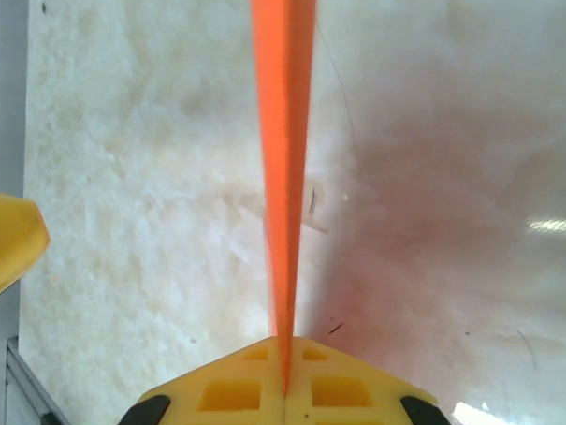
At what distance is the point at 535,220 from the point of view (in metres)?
0.12

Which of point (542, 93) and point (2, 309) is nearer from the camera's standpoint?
point (542, 93)

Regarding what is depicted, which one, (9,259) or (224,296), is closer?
(9,259)

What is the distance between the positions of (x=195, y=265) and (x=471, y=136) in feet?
0.60

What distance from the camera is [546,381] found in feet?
0.39

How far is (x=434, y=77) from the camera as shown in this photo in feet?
0.47

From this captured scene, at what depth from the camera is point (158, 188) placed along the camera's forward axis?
27.8cm

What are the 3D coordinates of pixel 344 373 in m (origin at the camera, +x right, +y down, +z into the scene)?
(0.012, 0.031, 0.070)

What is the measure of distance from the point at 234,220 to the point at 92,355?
25.4 centimetres

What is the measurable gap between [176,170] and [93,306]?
0.630 ft

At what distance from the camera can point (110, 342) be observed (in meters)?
0.34

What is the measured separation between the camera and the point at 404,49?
15.2 cm

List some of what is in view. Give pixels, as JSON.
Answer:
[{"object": "sheet", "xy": [283, 129]}]

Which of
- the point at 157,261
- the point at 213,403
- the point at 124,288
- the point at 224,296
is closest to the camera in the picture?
the point at 213,403

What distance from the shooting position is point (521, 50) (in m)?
0.12

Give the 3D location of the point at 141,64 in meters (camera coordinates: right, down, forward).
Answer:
(-0.114, -0.120, 0.297)

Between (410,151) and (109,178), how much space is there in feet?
0.91

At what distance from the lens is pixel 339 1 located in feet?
0.57
